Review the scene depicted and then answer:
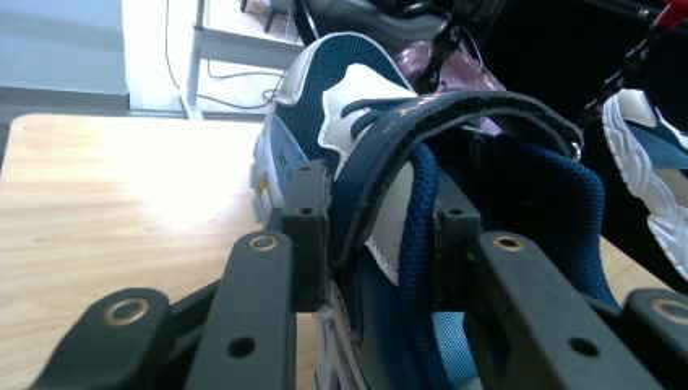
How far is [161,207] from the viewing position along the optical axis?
345 mm

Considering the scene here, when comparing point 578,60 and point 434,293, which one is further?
point 578,60

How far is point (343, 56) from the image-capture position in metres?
0.169

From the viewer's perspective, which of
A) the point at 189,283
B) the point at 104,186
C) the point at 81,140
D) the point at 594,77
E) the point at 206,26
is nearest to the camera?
the point at 189,283

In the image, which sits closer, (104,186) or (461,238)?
(461,238)

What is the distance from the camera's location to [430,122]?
87 mm

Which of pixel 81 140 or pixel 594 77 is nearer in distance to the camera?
pixel 81 140

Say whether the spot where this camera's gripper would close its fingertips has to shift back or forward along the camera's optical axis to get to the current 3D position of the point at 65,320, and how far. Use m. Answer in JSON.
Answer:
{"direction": "forward", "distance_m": 0.130}

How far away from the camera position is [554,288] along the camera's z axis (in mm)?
60

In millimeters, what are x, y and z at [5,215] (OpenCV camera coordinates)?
(-275, 16, 284)

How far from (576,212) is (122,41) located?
171.6 cm

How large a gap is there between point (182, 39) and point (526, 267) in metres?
1.888

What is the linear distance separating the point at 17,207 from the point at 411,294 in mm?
361

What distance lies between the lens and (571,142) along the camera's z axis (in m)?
0.096

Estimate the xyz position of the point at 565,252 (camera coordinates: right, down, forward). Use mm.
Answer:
(61, 16, 96)

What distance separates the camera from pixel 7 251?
10.31 inches

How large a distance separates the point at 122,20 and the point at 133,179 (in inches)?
52.93

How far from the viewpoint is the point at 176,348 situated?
0.202ft

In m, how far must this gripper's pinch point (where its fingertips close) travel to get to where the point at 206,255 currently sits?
0.252

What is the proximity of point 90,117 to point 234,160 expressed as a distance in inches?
6.87

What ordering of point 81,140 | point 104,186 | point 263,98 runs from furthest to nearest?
point 263,98 > point 81,140 > point 104,186

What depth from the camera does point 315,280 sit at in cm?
8.5

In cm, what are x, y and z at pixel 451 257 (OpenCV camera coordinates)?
(2.5, 1.4, 8.0)

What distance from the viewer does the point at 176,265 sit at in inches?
11.76

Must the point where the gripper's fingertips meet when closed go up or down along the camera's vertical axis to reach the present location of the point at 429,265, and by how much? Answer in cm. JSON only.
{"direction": "down", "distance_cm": 2.1}

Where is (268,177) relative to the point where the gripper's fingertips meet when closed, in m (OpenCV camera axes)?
(-0.037, -0.003, 0.044)

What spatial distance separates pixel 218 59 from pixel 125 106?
0.463 meters
